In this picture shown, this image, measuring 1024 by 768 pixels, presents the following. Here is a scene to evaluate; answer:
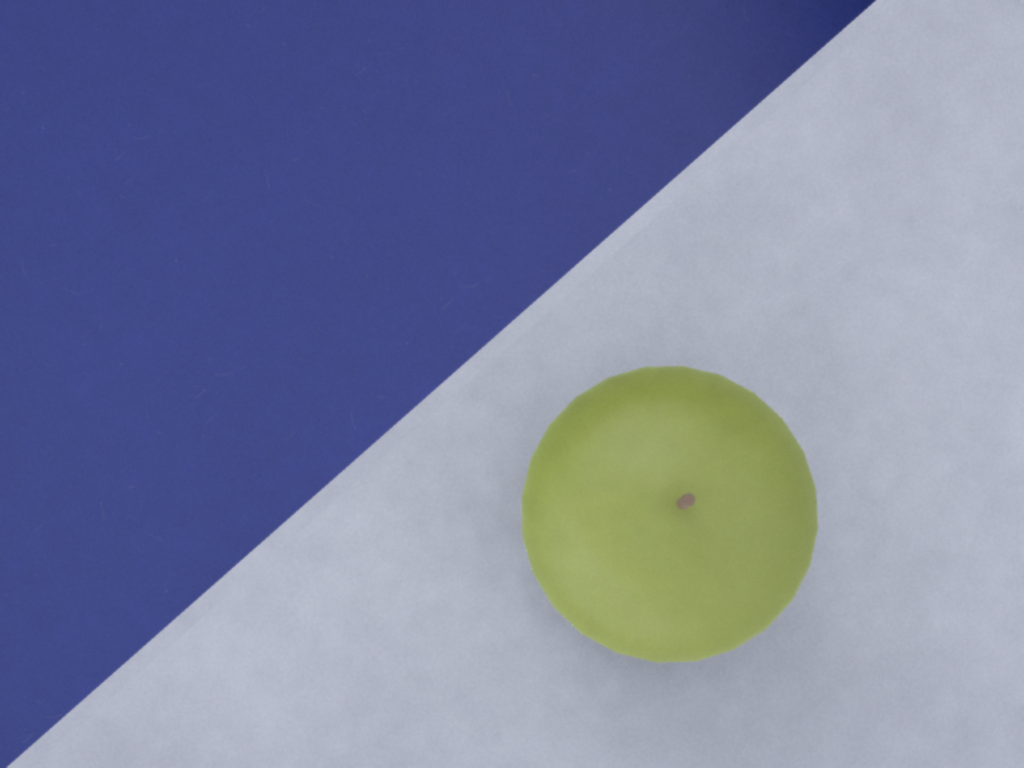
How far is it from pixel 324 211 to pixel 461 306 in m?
0.11

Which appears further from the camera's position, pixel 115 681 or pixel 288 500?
pixel 288 500

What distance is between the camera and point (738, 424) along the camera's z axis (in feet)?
1.02

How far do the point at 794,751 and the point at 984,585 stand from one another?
0.06 meters

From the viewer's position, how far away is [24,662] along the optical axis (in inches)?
37.77

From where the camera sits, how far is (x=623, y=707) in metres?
0.35

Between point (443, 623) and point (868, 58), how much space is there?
0.17m

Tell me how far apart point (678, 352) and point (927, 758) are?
0.361 feet

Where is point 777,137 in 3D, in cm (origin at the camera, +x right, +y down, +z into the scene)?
(6.5, -6.0, 37.4)

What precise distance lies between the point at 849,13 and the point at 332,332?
40.6cm

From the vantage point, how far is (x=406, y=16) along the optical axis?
40.28 inches

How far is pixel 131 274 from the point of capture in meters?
1.00

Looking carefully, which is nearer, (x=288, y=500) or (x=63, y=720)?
(x=63, y=720)

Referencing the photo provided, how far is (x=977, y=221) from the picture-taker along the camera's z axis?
1.217ft

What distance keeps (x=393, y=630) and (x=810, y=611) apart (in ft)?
0.32

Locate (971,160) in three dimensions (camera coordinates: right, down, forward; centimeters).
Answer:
(11.2, -5.5, 37.3)

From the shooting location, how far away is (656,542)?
0.989 ft

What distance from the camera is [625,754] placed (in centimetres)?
35.2

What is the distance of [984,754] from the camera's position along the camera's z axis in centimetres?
35.2

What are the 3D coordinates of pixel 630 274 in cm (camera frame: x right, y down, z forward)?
(2.9, -2.6, 36.9)
